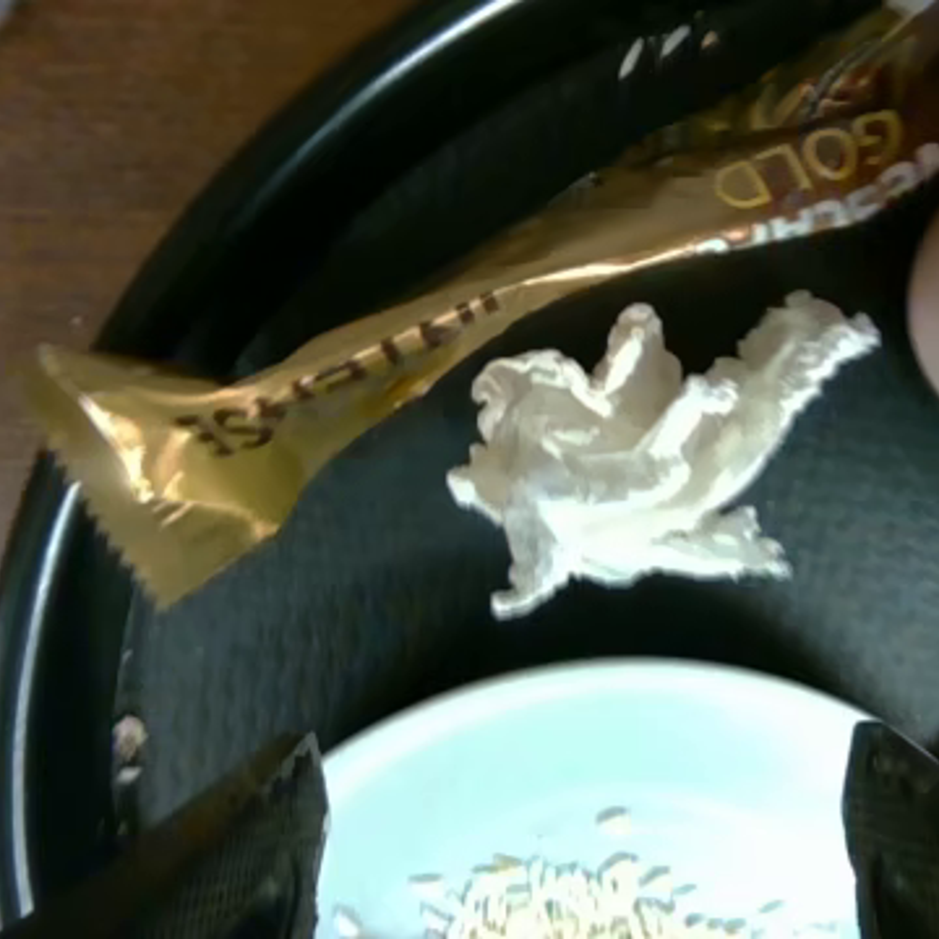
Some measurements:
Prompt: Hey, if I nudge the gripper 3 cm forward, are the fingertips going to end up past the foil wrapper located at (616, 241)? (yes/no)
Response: No

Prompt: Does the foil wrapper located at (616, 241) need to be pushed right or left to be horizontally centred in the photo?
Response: Left

